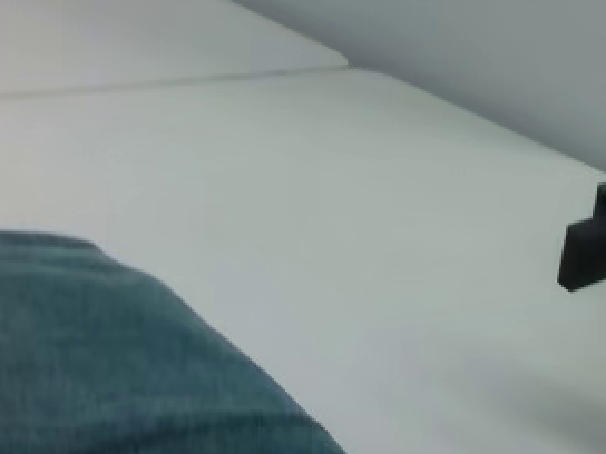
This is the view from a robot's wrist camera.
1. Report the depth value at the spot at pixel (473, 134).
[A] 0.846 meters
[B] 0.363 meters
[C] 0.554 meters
[A] 0.846 meters
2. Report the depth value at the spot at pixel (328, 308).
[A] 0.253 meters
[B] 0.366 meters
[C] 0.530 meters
[C] 0.530 meters
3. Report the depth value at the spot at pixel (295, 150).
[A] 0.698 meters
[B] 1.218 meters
[A] 0.698 meters
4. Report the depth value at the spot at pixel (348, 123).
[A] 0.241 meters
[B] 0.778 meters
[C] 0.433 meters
[B] 0.778 meters
